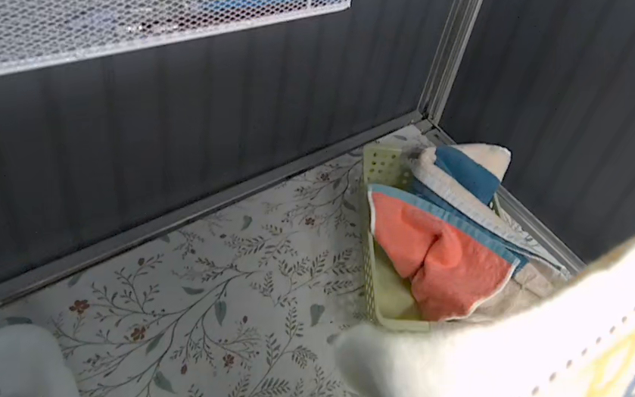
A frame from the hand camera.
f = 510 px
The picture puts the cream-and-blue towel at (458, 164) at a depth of 75.6 centimeters.
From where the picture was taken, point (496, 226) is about 68.1 centimeters away.
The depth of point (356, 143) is 93.2 centimeters.
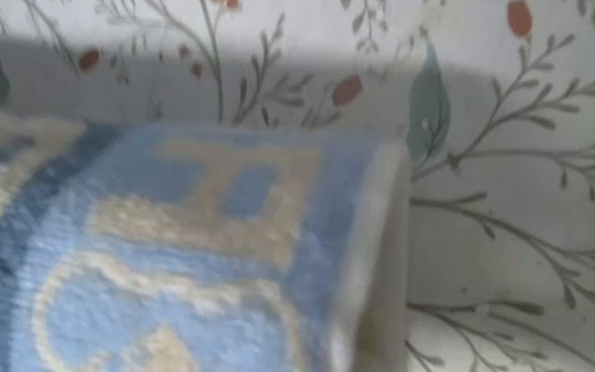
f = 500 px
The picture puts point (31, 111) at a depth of 17.6 centimeters.
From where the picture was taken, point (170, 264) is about 9.3 centimeters away.
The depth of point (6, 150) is 12.1 centimeters.
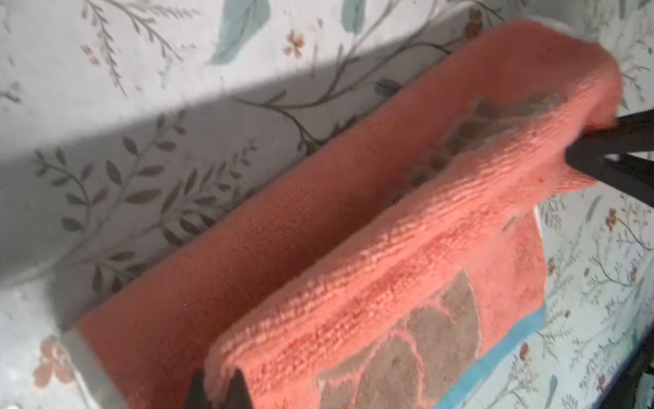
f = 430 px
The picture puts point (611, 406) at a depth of 44.7 centimeters.
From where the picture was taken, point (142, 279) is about 13.0 centimeters away.
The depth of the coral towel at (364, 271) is 13.4 centimeters.
